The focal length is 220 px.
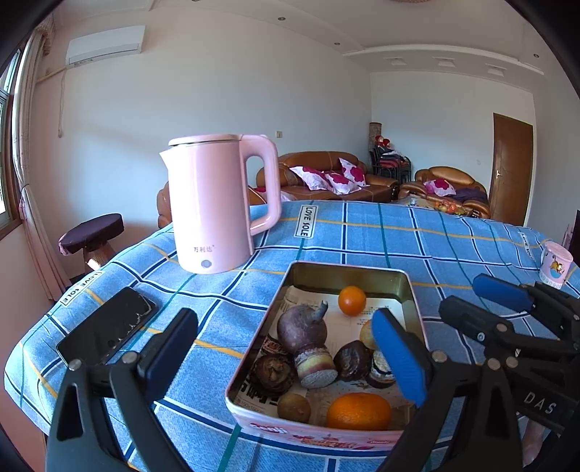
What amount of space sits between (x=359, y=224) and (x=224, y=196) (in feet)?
0.878

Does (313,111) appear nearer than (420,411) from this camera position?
No

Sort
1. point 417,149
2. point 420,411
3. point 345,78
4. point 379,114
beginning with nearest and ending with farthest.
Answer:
point 420,411
point 345,78
point 417,149
point 379,114

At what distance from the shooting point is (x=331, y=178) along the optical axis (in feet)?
8.233

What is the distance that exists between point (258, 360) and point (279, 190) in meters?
0.270

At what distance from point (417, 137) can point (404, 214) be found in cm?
416.6

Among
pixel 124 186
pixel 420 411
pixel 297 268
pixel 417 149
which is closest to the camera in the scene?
pixel 420 411

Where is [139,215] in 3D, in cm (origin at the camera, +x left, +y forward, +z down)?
(139.9, 180.2, -31.3)

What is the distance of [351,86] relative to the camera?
10.337ft

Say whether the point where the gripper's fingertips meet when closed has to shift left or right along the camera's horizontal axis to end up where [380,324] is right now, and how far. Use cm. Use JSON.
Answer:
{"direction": "right", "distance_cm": 5.0}

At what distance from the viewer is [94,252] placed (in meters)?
1.161

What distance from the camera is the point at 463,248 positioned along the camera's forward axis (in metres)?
0.351

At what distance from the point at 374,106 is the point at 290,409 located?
198.96 inches

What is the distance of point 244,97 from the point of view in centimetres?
209.7

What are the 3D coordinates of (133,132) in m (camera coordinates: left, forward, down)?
(1.384, 1.497, -1.067)

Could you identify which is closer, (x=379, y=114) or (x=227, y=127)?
(x=227, y=127)

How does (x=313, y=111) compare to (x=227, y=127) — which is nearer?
(x=227, y=127)

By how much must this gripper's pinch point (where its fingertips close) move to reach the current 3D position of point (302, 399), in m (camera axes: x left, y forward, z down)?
(-0.014, 0.008, 0.079)

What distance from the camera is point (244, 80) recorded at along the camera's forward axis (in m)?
2.003

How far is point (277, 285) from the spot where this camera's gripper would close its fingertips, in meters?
0.182

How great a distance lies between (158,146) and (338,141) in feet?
9.100

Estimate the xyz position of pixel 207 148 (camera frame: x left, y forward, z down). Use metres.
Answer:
(0.108, 0.278, -0.141)

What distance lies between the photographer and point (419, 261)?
1.111 ft

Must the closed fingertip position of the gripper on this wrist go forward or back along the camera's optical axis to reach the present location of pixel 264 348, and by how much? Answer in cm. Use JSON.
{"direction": "forward", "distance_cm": 7.1}

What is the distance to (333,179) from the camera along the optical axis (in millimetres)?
2505

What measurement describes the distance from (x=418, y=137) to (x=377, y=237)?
425.4 cm

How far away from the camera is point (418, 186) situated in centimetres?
287.0
